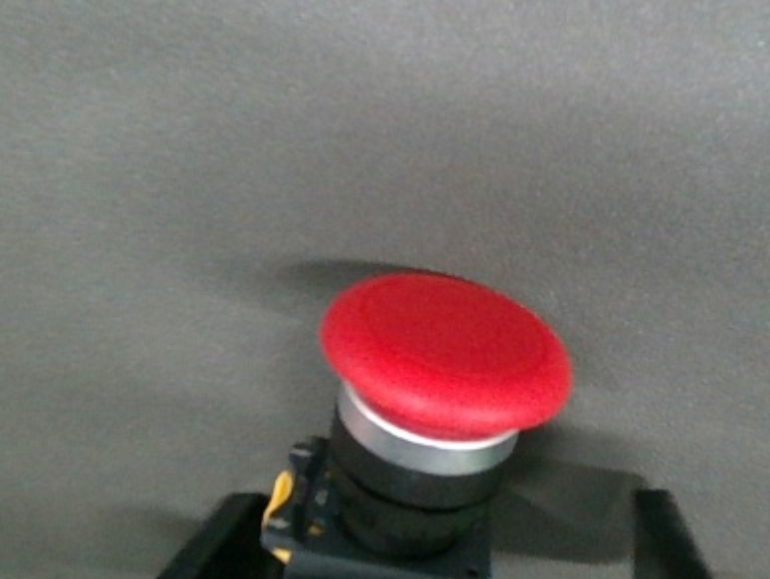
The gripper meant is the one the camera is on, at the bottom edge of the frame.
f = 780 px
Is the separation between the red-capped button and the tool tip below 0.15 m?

yes

